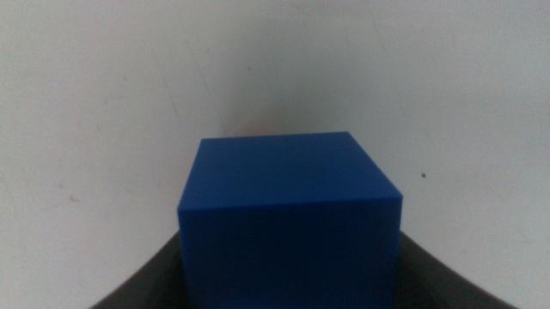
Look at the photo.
Looking at this photo, what's the depth of the spot at pixel (377,151) (m)?
0.271

Compute the depth of the spot at pixel (302,219) in camera coordinates. [m]
0.106

Which is farther out, the spot at pixel (91,241) or the spot at pixel (220,221)?
spot at pixel (91,241)

the camera and the spot at pixel (181,67) more than 0.13m apart?
Yes

Compute the depth of the spot at pixel (82,45) in camera coordinates. [m]
0.247

distance from camera to the spot at pixel (421,38) (m)?
0.268

Distance from the spot at pixel (302,219) to the spot at pixel (377,151) (m)?
0.178

